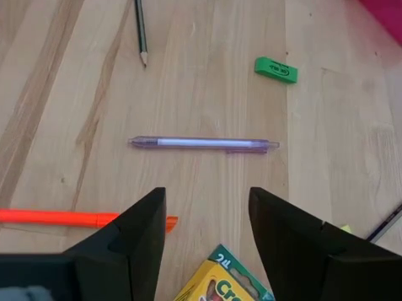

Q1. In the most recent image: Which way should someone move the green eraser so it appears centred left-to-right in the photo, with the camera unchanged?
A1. left

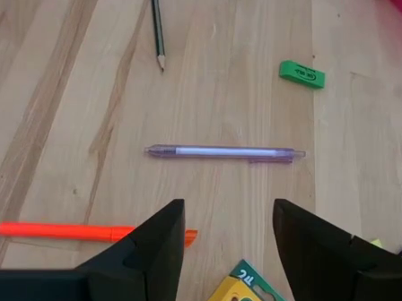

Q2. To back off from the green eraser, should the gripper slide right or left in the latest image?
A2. left

